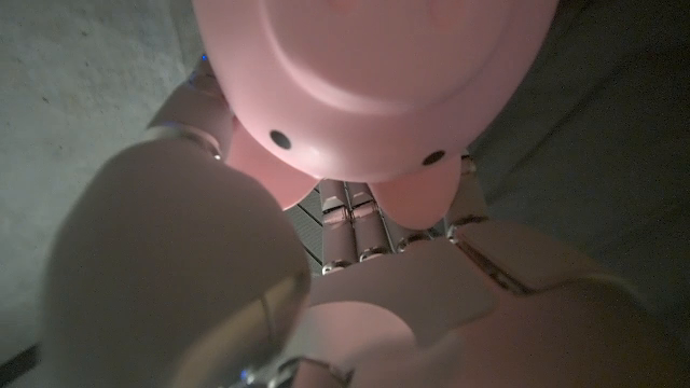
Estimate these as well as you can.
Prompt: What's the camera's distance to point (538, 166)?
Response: 49.3 centimeters

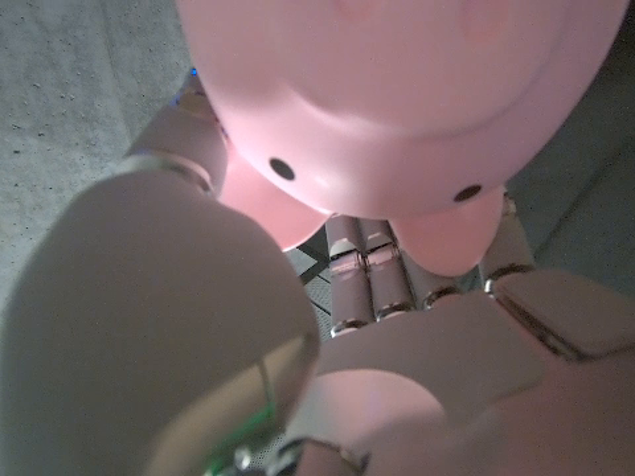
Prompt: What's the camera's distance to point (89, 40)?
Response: 76.0 centimeters

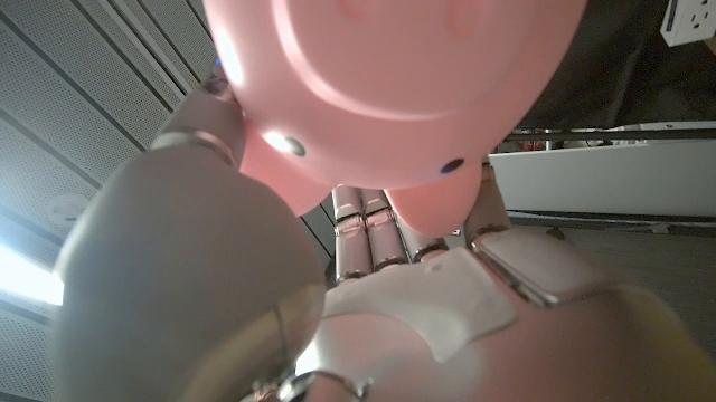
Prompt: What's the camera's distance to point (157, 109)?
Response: 106.7 centimeters

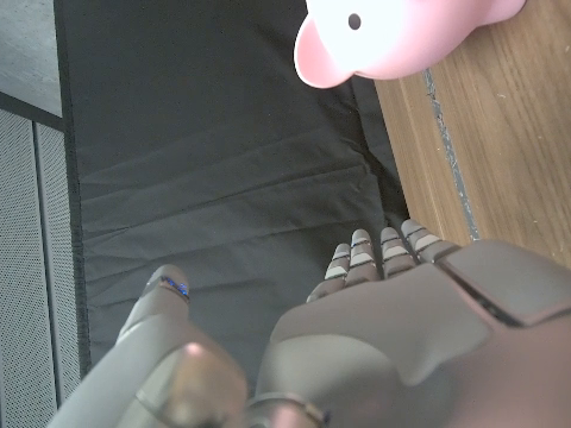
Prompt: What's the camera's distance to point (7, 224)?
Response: 126.8 centimeters

